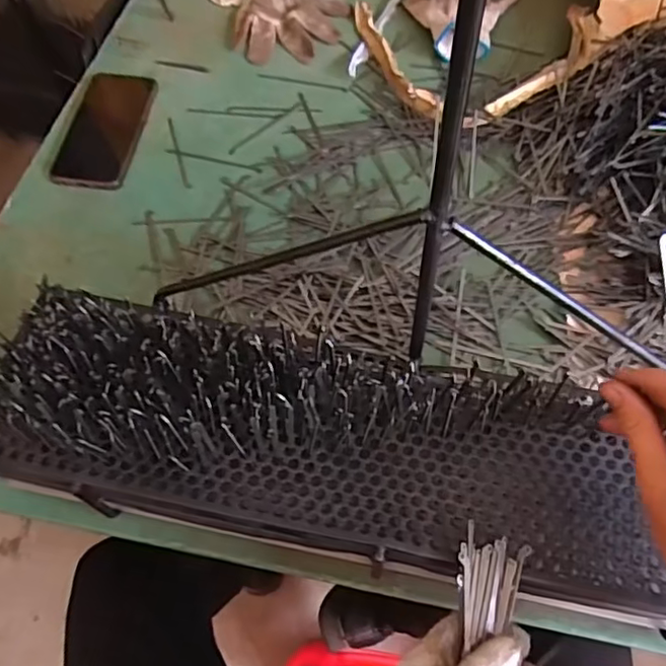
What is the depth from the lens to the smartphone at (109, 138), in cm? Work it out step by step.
Opposite edges: (126, 76), (82, 186)
Actual span across the line of sight ≈ 13.0 cm
Apparent span = sqrt((126 - 82)^2 + (186 - 76)^2) = 118 px
Focal length ≈ 590 px
Depth = focal length * actual span / apparent span = 590 * 13.0 / 118 = 65.0 cm
